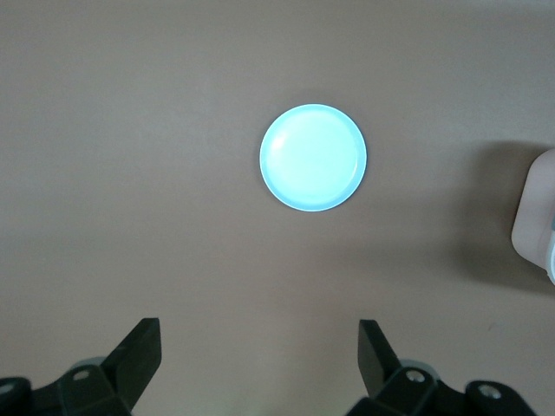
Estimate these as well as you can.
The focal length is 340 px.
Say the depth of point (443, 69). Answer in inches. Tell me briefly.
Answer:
Along the camera's viewing axis, point (443, 69) is 22.3 inches out.
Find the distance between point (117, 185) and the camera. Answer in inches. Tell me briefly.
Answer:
The estimated depth of point (117, 185) from the camera is 25.2 inches.
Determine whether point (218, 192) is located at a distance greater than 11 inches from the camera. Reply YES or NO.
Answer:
YES
